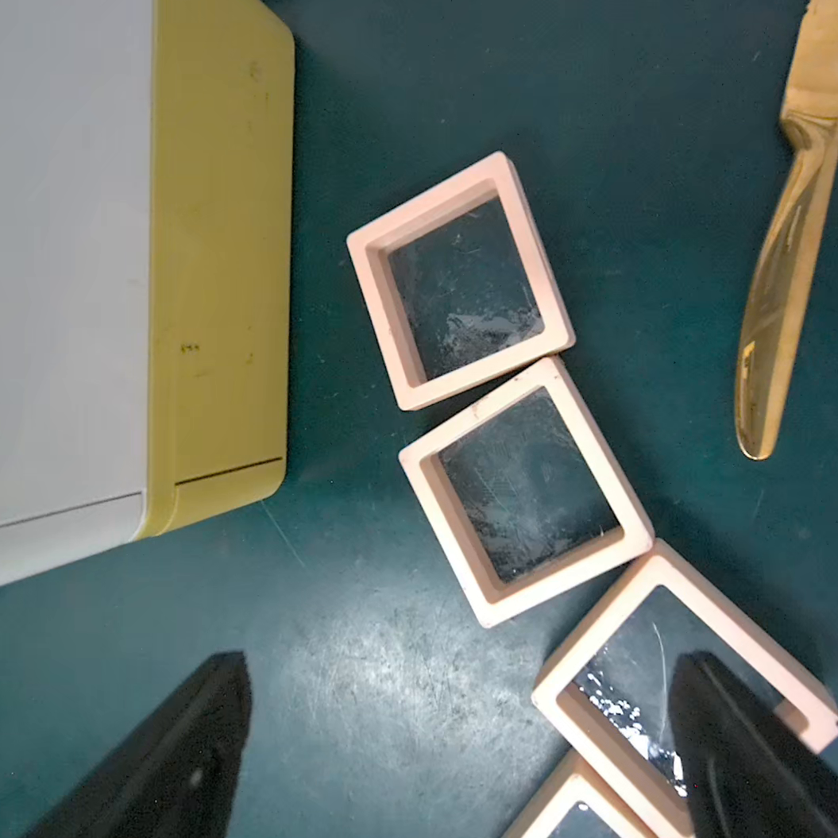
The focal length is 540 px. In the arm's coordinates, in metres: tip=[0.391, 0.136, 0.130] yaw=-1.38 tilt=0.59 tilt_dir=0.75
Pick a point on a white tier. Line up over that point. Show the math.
White tier: pixel (1, 249)
Where the gripper would land: (559, 542)
Gap right in the picture ≈ -0.115 m
Gap up in the picture ≈ 0.083 m
Picture right, in the arm's axes = (cos(yaw), sin(yaw)) = (cos(-1.38), sin(-1.38)) = (0.190, -0.982)
Picture up, in the arm's axes = (-sin(yaw), cos(yaw)) = (0.982, 0.190)
Move = gap right · picture right + gap up · picture up = -0.115 · (0.190, -0.982) + 0.083 · (0.982, 0.190) = (0.060, 0.129) m
Goal = tip + move = (0.391, 0.136) + (0.060, 0.129) = (0.451, 0.265) m
Distance to move = √(0.060² + 0.129²) = 0.142 m
Lined up to begin with (within 0.02 m)? 0.142 ≥ 0.02, so no
